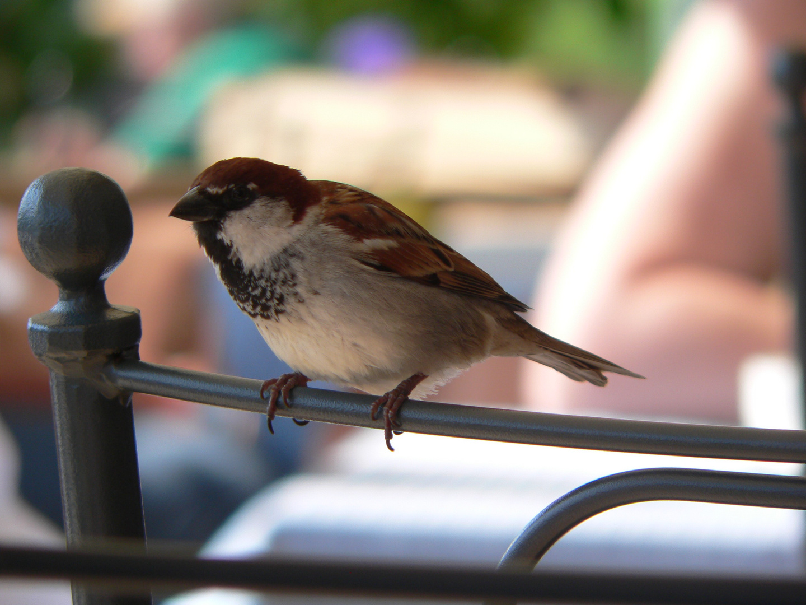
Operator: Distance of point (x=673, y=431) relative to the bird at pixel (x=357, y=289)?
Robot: About 0.108 m
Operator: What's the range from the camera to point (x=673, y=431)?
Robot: About 0.311 m
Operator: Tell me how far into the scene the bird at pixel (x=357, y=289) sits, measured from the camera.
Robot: About 0.373 m
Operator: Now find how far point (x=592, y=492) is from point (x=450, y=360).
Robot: About 0.076 m
